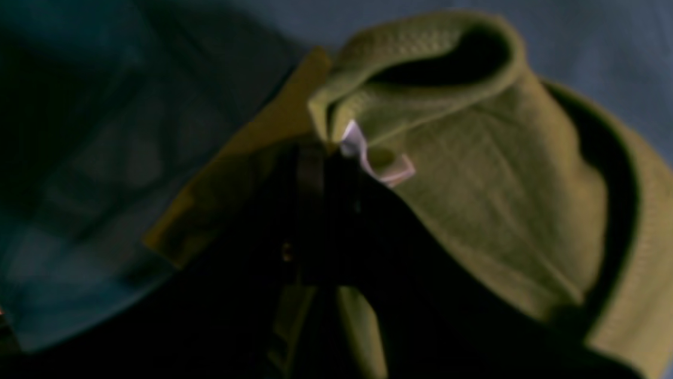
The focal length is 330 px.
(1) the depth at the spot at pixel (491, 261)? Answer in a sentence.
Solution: Along the camera's viewing axis, the spot at pixel (491, 261) is 174 millimetres out.
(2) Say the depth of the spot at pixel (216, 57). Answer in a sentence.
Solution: Relative to the camera, the spot at pixel (216, 57) sits at a depth of 191 millimetres.
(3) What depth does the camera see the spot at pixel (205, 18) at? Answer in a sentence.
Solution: From the viewpoint of this photo, the spot at pixel (205, 18) is 193 millimetres away.
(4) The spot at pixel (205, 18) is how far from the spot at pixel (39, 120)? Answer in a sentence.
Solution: The spot at pixel (39, 120) and the spot at pixel (205, 18) sit about 114 millimetres from each other.
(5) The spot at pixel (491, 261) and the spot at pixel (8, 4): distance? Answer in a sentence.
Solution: From the spot at pixel (491, 261) to the spot at pixel (8, 4) it is 317 millimetres.
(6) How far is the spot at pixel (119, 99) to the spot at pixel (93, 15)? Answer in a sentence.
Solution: The spot at pixel (119, 99) and the spot at pixel (93, 15) are 55 millimetres apart.
